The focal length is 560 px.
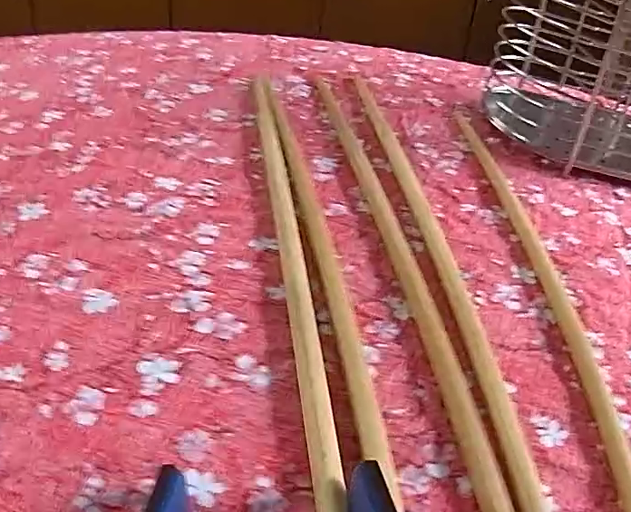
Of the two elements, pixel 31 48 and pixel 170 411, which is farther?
pixel 31 48

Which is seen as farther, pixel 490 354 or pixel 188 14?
pixel 188 14

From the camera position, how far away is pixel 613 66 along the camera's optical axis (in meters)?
0.237

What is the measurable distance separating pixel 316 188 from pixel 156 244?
70mm

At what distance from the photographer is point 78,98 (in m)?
0.269

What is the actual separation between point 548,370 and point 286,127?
15.6cm

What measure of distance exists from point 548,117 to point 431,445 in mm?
223

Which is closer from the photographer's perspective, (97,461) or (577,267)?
(97,461)

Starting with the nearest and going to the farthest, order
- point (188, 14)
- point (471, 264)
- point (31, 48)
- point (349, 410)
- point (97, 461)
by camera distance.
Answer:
point (97, 461) → point (349, 410) → point (471, 264) → point (31, 48) → point (188, 14)

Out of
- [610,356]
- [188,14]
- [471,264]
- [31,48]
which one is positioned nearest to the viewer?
[610,356]

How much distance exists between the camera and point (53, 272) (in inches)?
6.57

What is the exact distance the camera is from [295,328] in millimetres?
156

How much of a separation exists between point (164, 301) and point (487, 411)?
0.323ft

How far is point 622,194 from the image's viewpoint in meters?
0.263

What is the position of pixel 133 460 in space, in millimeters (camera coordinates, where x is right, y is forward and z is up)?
(-43, 121, -48)

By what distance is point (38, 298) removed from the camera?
157 mm

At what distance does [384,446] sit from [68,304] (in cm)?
10.1

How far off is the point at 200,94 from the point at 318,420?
0.200 metres

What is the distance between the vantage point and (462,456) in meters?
0.132

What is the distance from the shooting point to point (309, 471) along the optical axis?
125 mm

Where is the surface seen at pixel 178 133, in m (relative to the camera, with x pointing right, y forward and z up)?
(-0.061, 0.244, 0.056)

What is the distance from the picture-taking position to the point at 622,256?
0.706 ft

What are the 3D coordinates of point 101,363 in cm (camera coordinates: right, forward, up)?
(-5.8, 14.2, -2.8)
